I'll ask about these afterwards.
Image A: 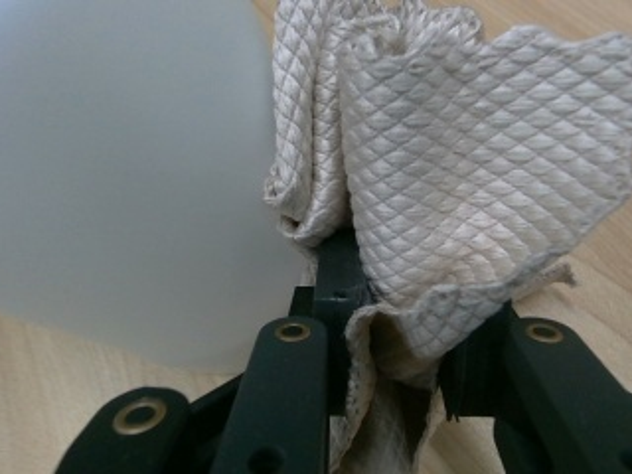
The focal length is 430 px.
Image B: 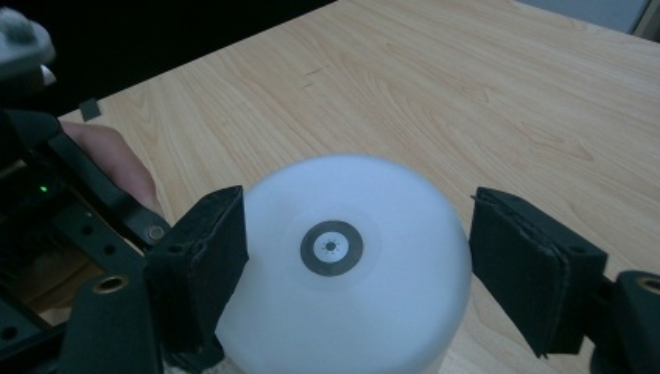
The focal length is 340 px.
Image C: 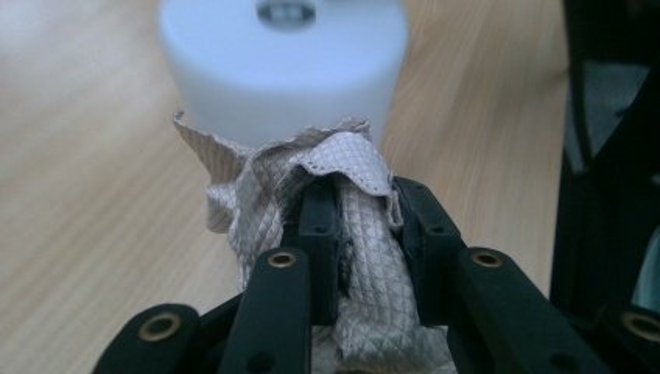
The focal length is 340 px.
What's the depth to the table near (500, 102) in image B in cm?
31.5
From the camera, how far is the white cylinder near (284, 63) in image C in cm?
9.8
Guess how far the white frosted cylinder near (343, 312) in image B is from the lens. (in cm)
8.9
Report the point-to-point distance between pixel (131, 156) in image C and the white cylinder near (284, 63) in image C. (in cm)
16.7
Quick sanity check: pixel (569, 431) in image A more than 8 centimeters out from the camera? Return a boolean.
False
